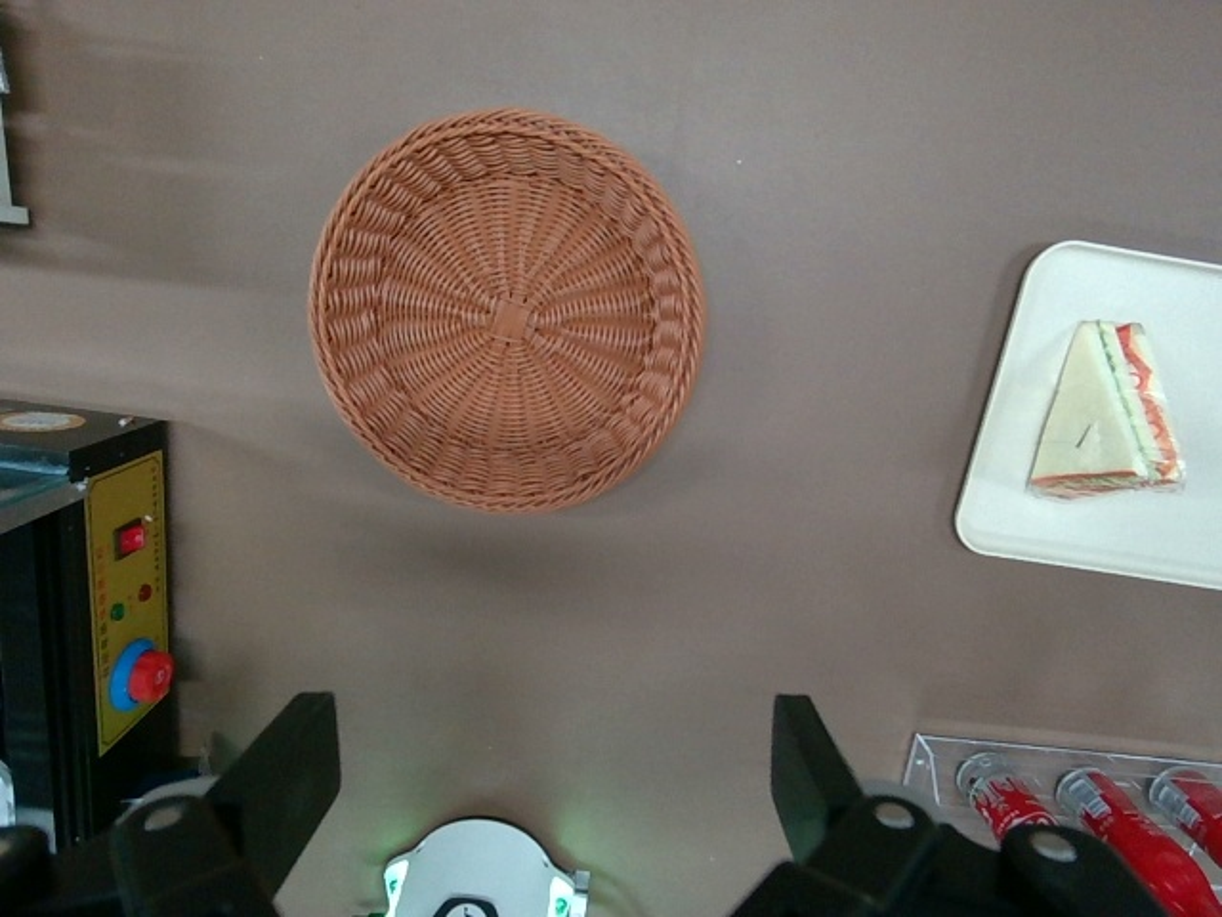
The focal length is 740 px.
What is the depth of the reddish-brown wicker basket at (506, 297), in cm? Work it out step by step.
Physical size ≈ 29.0 cm
Edges: (506, 109), (506, 511)
Apparent size = 511 - 109 = 402 px
Depth = focal length × physical size / apparent size = 740 × 29.0 / 402 = 53.4 cm
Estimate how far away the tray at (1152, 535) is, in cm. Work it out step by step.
Physical size ≈ 27.0 cm
Edges: (1086, 567), (1133, 250)
Apparent size = √((1133 - 1086)² + (567 - 250)²) = 320 px
Depth = focal length × physical size / apparent size = 740 × 27.0 / 320 = 62.4 cm
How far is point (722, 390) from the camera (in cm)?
61.4
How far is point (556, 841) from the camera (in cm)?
72.9
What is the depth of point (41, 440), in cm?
51.9
